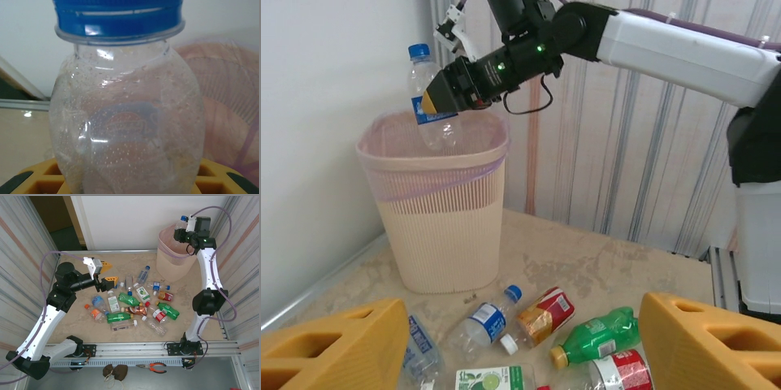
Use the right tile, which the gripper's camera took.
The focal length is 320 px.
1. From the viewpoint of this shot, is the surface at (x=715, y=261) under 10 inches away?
no
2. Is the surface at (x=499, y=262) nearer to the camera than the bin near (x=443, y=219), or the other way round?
bin near (x=443, y=219)
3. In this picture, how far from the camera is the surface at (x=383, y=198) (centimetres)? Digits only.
50.3
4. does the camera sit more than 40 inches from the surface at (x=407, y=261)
no
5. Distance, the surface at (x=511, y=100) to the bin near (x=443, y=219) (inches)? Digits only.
16.6
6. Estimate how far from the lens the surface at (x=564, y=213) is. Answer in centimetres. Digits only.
90.1
